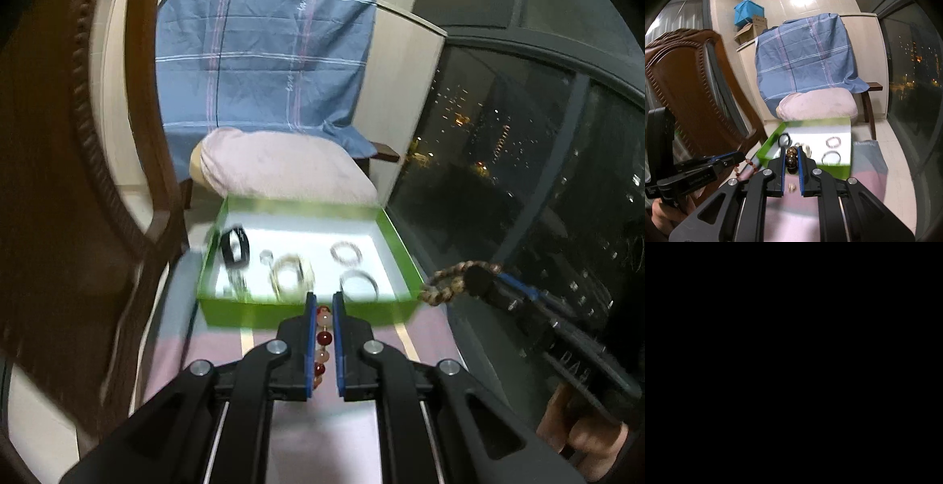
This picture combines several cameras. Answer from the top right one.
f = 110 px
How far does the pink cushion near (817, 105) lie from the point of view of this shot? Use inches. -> It's roughly 19.4 in from the lens.
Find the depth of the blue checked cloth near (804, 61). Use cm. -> The depth is 92.4 cm.
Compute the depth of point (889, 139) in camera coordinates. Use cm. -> Approximately 73.4 cm.
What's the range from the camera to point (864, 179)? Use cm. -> About 21.5 cm from the camera.
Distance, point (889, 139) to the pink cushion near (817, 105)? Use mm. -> Close to 819 mm.
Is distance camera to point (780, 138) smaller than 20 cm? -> nope
